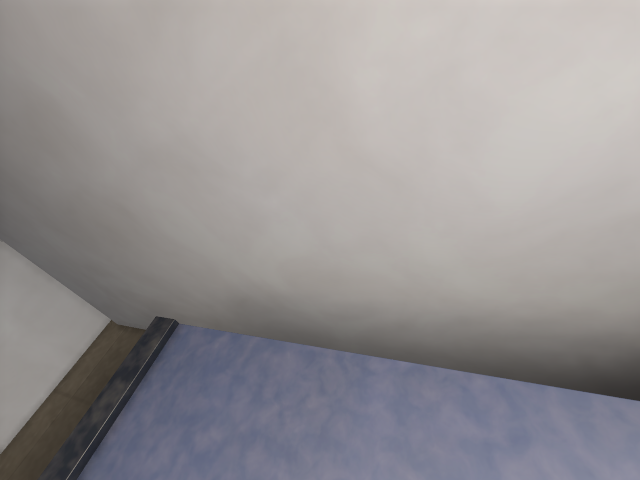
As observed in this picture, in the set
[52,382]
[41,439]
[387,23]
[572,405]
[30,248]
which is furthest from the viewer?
[52,382]

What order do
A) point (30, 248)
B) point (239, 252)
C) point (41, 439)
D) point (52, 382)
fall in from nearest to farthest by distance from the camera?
1. point (239, 252)
2. point (30, 248)
3. point (41, 439)
4. point (52, 382)

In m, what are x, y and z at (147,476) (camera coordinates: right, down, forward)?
(-0.356, 0.488, 0.631)

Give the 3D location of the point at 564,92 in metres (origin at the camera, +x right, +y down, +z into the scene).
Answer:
(0.357, -0.215, 0.446)

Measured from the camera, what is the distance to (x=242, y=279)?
1150mm

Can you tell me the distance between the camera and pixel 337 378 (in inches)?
26.07

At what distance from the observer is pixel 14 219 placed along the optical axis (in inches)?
54.13

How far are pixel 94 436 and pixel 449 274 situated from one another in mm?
933

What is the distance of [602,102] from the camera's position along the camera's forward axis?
441 mm

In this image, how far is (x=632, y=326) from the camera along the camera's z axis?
73.9 cm

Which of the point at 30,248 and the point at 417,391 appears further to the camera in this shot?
the point at 30,248

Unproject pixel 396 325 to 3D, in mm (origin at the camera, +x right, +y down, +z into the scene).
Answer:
(266, 297, 1062)

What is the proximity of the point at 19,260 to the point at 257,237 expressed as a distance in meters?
1.772

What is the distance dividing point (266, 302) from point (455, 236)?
0.791m

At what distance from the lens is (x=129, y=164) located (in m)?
0.857

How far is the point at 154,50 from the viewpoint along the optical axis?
1.927 ft

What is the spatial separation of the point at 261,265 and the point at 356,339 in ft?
1.663

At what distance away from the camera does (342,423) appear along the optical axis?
59.7 cm

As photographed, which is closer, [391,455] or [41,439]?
[391,455]

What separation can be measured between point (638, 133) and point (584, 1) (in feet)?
0.712

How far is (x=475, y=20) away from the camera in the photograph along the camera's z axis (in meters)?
0.417

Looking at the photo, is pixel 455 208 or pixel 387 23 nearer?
pixel 387 23

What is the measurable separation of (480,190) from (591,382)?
2.791 feet
